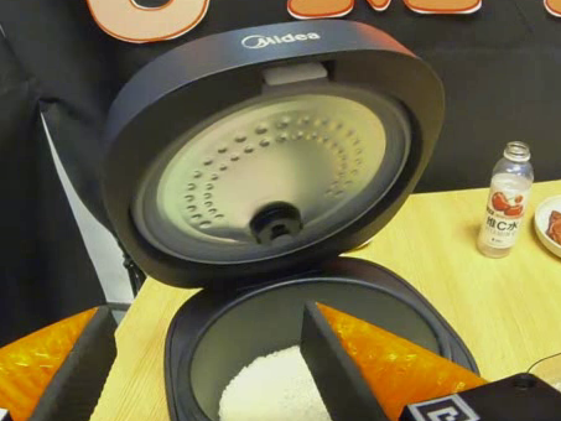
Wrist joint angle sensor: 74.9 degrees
In the actual world, pixel column 301, row 34 is how far from the lid located at column 273, row 150?
3.7 inches

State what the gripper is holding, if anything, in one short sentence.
The gripper does not appear to be holding anything.

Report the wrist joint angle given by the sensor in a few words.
74.9 degrees

The small bottle located at column 505, row 199 vs the lid located at column 273, row 150: is the first one farther from the camera?
Yep

How far does the rice cooker located at column 297, row 398 lie from the point of view of this shot?
14.5 inches

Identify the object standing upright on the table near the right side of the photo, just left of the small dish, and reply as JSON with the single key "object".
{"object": "bottle"}

How far does the small bottle located at column 505, row 199 sit from the rice cooker located at column 297, row 398?
15.8 inches

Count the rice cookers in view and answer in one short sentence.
There is one rice cooker in view.

